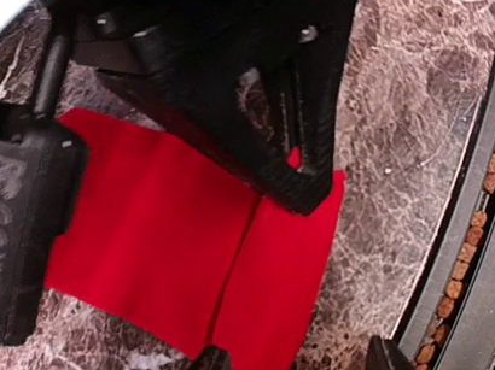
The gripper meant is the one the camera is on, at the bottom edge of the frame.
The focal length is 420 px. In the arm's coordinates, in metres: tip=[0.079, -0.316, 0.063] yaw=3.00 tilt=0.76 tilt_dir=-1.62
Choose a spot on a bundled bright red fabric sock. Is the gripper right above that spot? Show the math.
Bundled bright red fabric sock: pixel (172, 247)
Going straight down, the gripper lands at: (309, 332)
Offset right in the image ≈ -0.053 m
Offset up in the image ≈ 0.032 m
Image right, in the arm's axes = (cos(yaw), sin(yaw)) = (cos(3.00), sin(3.00)) = (-0.990, 0.141)
Image up, in the arm's axes = (-sin(yaw), cos(yaw)) = (-0.141, -0.990)
Move = offset right × image right + offset up × image up = -0.053 × (-0.990, 0.141) + 0.032 × (-0.141, -0.990) = (0.048, -0.039) m
Goal = tip + move = (0.079, -0.316) + (0.048, -0.039) = (0.127, -0.355) m
Length of the move = √(0.048² + (-0.039)²) = 0.062 m
Lined up (within 0.02 m)? 0.062 ≥ 0.02, so no
